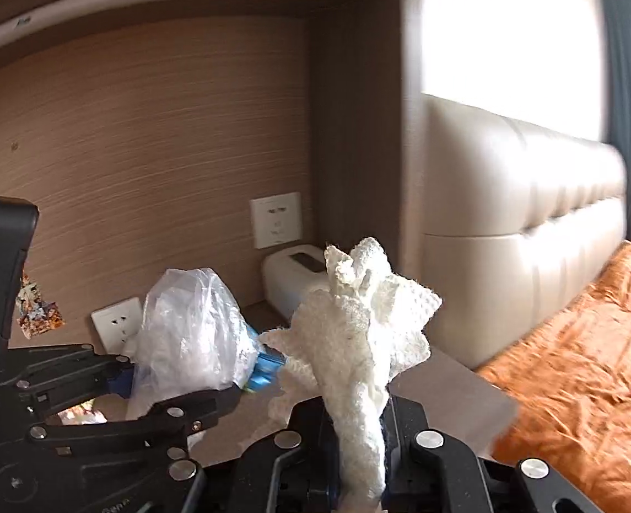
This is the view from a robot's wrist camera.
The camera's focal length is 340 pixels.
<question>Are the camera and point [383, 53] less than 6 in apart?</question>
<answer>No</answer>
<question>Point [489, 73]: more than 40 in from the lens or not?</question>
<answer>No</answer>
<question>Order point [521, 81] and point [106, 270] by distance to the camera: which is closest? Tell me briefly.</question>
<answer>Point [106, 270], by the look of it.</answer>
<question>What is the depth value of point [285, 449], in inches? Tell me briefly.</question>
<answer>Roughly 2.8 in.</answer>
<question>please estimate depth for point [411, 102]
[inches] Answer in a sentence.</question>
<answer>It's 13.8 in away.</answer>
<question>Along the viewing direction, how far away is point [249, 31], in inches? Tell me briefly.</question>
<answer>17.1 in from the camera.</answer>
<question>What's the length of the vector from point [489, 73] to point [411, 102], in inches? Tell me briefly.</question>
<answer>Somewhere around 22.7 in.</answer>
